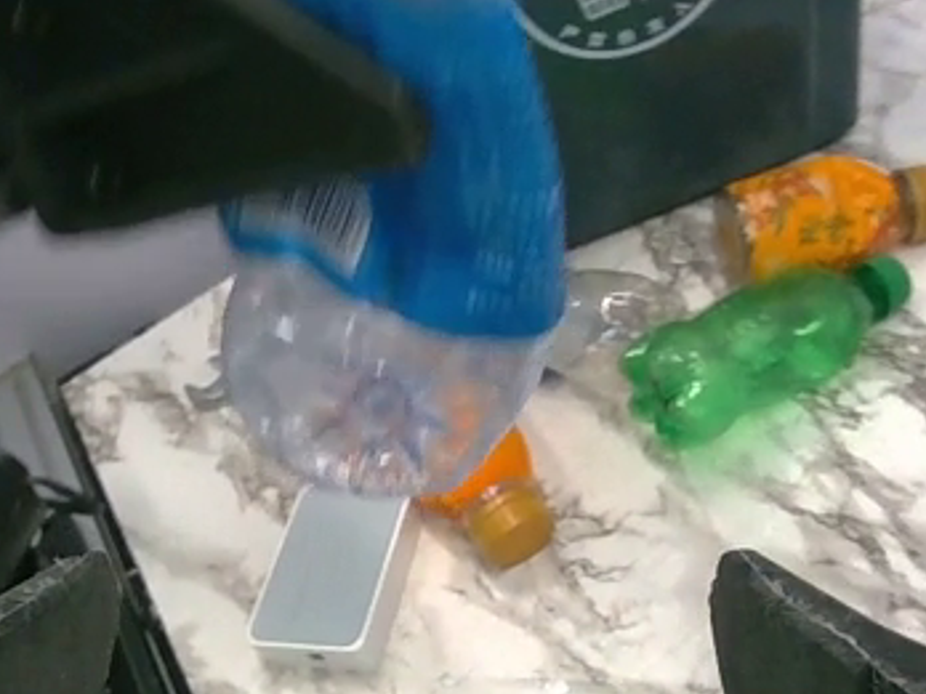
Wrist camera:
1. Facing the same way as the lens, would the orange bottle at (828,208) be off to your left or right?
Right
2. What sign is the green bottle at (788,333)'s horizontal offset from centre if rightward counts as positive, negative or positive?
Positive
